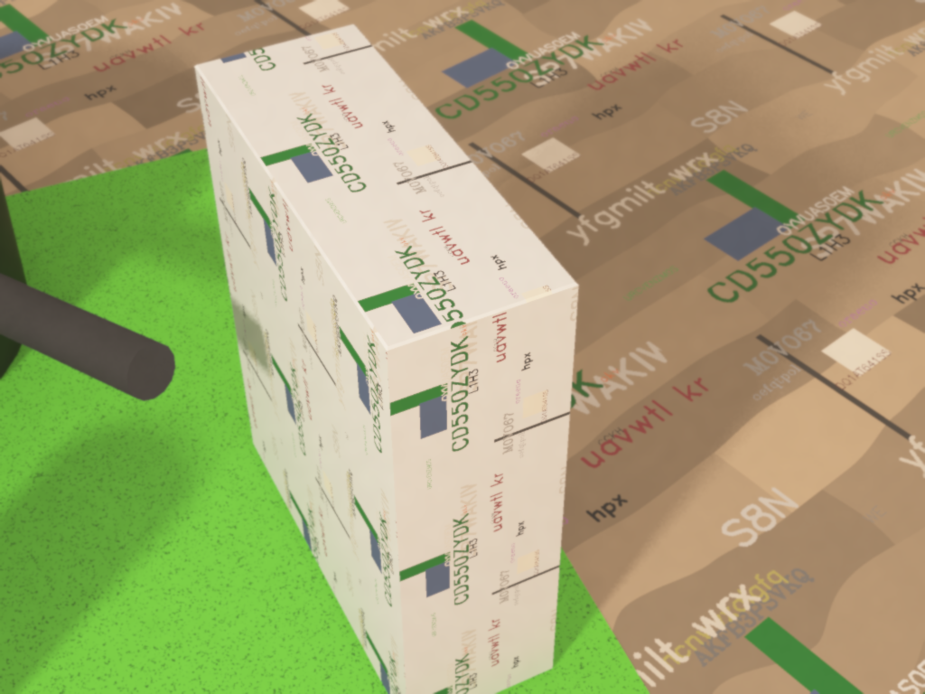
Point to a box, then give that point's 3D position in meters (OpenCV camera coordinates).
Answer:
[396,359], at (-0.019, 0.004, 0.415)

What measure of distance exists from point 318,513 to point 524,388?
157 millimetres

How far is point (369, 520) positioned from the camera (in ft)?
1.634

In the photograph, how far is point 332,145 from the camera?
483mm

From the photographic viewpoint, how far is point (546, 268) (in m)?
0.436

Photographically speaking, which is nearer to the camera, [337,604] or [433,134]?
[433,134]

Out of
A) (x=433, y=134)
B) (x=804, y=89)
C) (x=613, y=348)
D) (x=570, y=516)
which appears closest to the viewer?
(x=433, y=134)

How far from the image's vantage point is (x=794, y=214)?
787mm

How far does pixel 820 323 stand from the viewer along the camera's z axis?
0.722 meters

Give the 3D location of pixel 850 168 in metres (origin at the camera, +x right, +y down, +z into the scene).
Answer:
(0.224, -0.103, 0.817)

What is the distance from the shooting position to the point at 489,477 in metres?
0.472

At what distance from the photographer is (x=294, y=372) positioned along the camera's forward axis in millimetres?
532

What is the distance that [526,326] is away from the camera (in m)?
0.432

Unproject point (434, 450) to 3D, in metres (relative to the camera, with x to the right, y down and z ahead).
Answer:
(-0.009, 0.033, 0.449)

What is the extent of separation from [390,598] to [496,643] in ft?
0.185

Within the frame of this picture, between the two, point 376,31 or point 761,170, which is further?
point 376,31

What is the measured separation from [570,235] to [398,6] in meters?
0.264

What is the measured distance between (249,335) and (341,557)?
0.100 m
